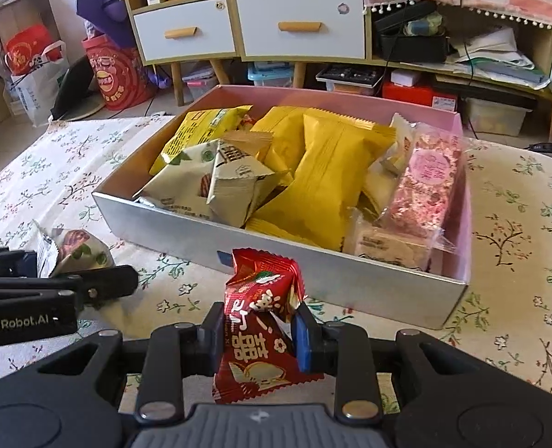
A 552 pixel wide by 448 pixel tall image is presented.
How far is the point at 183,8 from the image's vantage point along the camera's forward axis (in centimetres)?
89.7

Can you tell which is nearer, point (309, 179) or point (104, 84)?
point (309, 179)

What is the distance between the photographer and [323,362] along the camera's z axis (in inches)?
3.67

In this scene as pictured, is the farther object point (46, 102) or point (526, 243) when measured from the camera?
point (46, 102)

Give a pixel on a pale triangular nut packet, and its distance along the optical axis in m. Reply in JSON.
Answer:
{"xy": [215, 185], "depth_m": 0.190}

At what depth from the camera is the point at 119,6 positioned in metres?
0.955

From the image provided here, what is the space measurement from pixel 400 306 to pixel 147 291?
0.160 meters

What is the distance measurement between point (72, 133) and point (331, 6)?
725 millimetres

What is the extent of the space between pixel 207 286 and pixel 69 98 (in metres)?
1.555

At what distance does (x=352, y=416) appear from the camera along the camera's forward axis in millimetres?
54

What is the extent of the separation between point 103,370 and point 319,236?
6.11 inches

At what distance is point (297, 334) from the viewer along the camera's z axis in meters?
0.113

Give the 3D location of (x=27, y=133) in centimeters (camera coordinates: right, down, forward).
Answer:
(-124.9, -47.0, 136.1)

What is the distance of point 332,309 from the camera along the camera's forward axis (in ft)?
0.642

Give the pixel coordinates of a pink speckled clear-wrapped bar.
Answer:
(427, 185)

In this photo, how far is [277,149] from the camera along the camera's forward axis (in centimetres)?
25.2

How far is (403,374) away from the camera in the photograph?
78mm

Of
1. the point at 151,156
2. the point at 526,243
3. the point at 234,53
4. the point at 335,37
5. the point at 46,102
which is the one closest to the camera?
the point at 526,243

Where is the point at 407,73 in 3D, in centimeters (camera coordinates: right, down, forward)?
(38.4, -43.2, 87.2)
